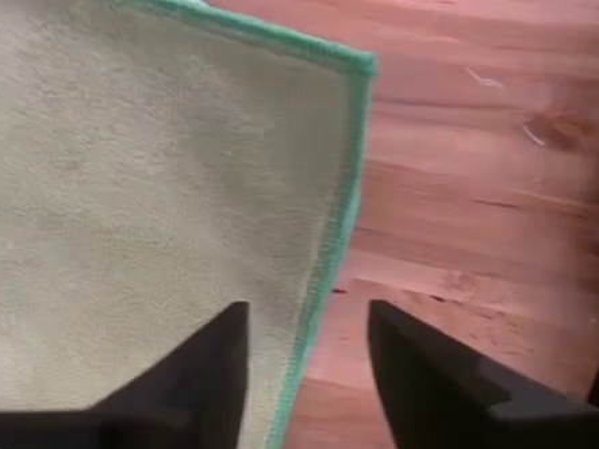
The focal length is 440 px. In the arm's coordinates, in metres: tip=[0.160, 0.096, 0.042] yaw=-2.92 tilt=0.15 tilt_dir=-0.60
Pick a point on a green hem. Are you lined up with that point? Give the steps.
Green hem: pixel (342, 230)
Where the gripper would land: (314, 256)
Gap right in the image ~ 0.010 m
Gap up in the image ~ 0.010 m
Image right, in the arm's axes = (cos(yaw), sin(yaw)) = (cos(-2.92), sin(-2.92)) = (-0.976, -0.220)
Image up, in the arm's axes = (-sin(yaw), cos(yaw)) = (0.220, -0.976)
Move = gap right * image right + gap up * image up = 0.010 * (-0.976, -0.220) + 0.010 * (0.220, -0.976) = (-0.008, -0.012) m
Goal = tip + move = (0.160, 0.096) + (-0.008, -0.012) = (0.152, 0.084) m
Length of the move = sqrt((-0.008)**2 + (-0.012)**2) = 0.014 m
Lined up (within 0.02 m)? 0.014 < 0.02, so yes
